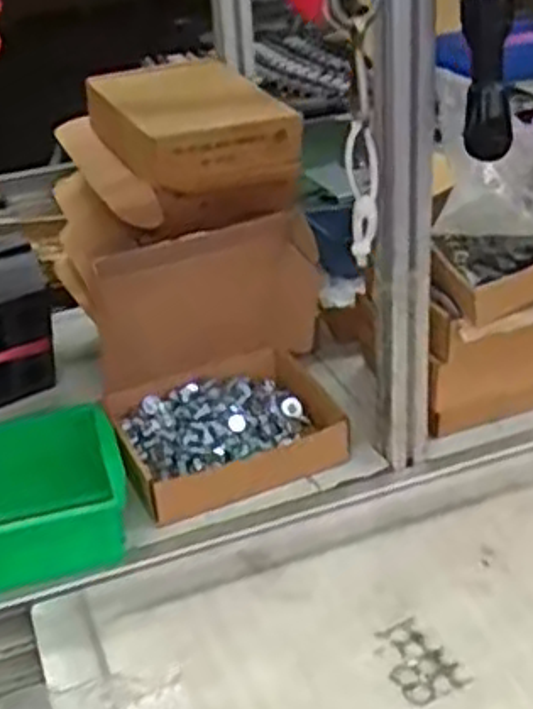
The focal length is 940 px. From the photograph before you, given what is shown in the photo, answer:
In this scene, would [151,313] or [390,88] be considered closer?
[390,88]

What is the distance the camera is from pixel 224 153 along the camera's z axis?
38.91 inches

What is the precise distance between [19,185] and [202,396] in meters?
0.91

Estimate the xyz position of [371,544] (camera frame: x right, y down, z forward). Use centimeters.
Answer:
(9.8, 17.7, 88.5)

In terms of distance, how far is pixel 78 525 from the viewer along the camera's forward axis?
33.37 inches

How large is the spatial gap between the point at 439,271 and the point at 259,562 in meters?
0.31

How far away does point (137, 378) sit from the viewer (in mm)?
1021

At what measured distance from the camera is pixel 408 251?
846mm

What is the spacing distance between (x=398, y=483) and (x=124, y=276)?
340mm

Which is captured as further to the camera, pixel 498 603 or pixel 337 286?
pixel 337 286

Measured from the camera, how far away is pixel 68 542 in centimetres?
85.3

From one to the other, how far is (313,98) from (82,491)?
4.485 feet

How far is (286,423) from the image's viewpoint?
101.7cm

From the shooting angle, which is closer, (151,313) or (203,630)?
(203,630)

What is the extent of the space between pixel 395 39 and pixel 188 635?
524mm

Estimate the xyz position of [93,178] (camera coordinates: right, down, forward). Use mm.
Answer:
(-193, -196, 1044)

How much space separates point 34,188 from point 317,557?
114.7cm

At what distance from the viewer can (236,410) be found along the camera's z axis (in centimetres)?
101.2

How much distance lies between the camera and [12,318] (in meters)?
1.05

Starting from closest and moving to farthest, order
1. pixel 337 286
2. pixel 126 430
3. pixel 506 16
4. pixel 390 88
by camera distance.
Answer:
pixel 506 16 < pixel 390 88 < pixel 126 430 < pixel 337 286

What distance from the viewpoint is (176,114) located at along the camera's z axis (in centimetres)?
97.7

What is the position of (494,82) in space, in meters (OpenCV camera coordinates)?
(0.184, -0.219, 0.751)

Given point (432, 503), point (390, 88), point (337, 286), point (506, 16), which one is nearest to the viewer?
point (506, 16)
